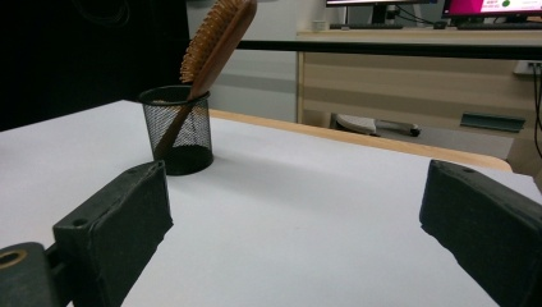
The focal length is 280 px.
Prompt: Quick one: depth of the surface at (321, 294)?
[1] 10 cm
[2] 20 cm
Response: [2]

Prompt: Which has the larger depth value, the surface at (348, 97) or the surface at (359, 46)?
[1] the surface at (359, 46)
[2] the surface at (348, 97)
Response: [2]

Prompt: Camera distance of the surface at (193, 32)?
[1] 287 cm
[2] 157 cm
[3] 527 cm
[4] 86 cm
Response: [2]

